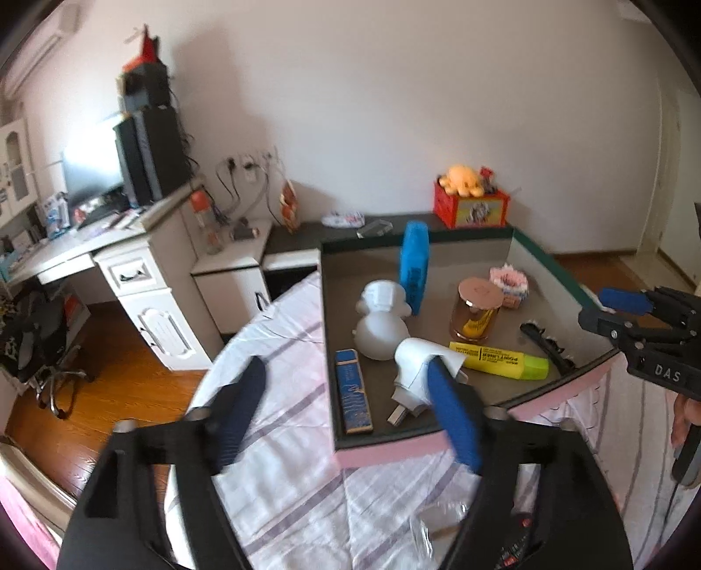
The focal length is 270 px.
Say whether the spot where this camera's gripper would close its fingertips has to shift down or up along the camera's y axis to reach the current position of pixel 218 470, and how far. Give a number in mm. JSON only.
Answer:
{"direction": "down", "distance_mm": 16}

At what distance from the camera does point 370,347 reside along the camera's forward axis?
0.216 meters

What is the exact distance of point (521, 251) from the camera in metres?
0.315

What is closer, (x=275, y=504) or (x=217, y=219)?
(x=275, y=504)

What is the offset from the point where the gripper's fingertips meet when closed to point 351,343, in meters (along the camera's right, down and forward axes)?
(0.007, 0.017, 0.120)

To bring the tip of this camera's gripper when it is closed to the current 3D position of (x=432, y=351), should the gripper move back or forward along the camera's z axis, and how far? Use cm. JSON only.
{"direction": "forward", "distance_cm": 4.8}

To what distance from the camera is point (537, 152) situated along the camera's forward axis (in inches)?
42.50

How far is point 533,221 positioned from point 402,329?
5.452 feet

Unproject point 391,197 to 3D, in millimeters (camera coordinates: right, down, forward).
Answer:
(229, -431, 1225)

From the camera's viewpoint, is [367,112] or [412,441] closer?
[412,441]

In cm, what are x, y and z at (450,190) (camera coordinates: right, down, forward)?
(45.7, -41.9, 104.0)

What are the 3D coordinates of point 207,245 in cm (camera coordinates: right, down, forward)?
(-54.7, -17.2, 98.4)

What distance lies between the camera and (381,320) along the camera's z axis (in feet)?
0.720

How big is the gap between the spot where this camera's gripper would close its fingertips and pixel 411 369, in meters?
0.073

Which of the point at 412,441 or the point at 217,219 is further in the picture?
the point at 217,219

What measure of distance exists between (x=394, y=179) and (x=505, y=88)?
0.808 meters

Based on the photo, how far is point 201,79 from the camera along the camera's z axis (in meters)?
0.781

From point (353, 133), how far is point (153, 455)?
3.984 feet

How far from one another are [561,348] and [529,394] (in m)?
0.119

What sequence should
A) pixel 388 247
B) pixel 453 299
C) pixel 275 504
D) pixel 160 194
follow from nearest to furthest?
pixel 275 504, pixel 453 299, pixel 388 247, pixel 160 194

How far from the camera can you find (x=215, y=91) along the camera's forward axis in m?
0.832

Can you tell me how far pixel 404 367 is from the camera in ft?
0.609

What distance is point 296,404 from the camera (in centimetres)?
20.8

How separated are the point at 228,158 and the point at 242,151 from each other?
0.075 meters

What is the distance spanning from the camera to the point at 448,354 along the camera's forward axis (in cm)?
17.1

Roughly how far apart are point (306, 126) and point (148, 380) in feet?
4.541

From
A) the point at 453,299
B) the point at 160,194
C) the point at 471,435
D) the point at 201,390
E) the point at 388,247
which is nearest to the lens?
the point at 471,435
